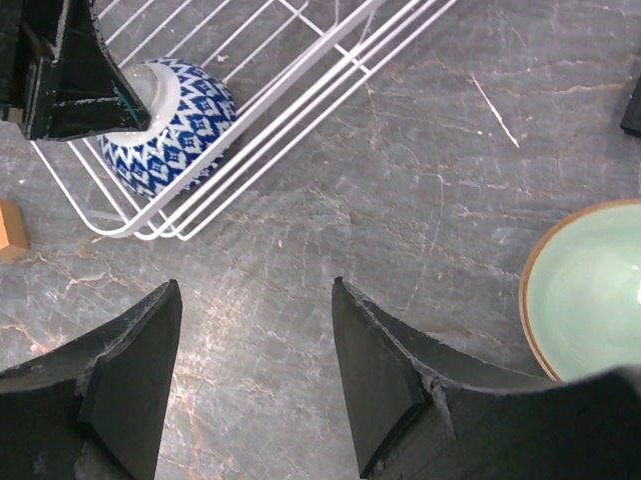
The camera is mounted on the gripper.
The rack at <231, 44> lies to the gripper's left.
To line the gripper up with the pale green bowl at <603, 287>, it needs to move 7.9 inches to the right.
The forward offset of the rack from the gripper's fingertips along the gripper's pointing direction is 12.0 inches.
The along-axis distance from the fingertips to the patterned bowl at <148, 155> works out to 6.3 inches.
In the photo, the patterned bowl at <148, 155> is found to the left of the gripper.
